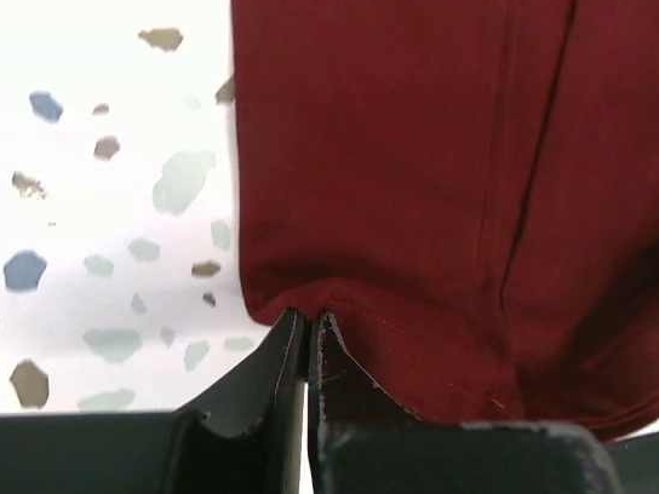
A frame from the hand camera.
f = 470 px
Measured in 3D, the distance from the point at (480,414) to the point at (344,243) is 107 mm.
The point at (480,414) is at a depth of 218 mm.
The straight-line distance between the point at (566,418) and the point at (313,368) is 188 mm.
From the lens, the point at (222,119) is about 160 mm away.
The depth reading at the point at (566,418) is 229 mm.
